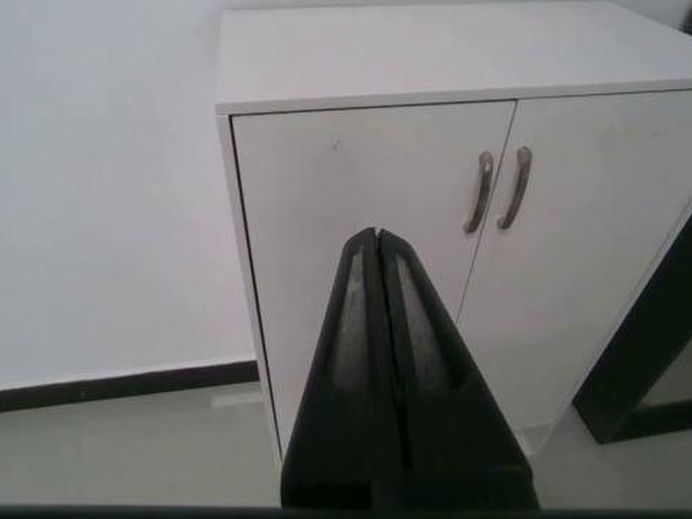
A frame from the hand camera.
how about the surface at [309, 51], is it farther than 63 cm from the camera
Nope.
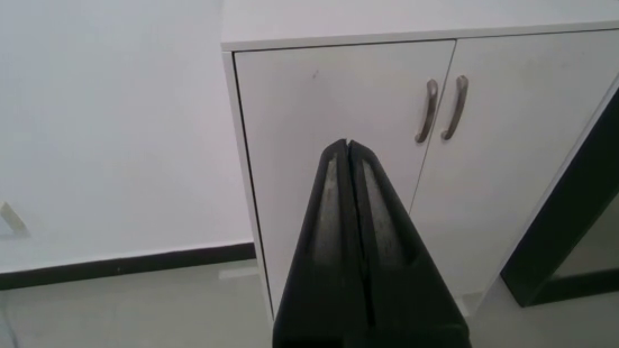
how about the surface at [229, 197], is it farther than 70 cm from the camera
Yep.
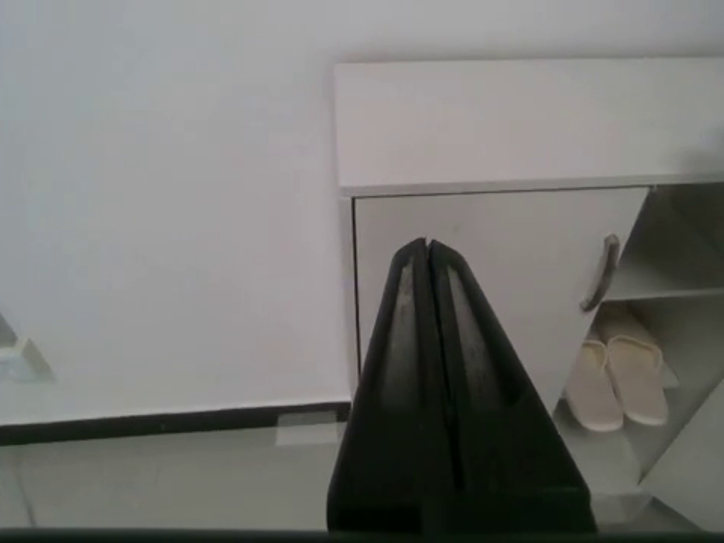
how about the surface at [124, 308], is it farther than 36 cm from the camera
Yep.
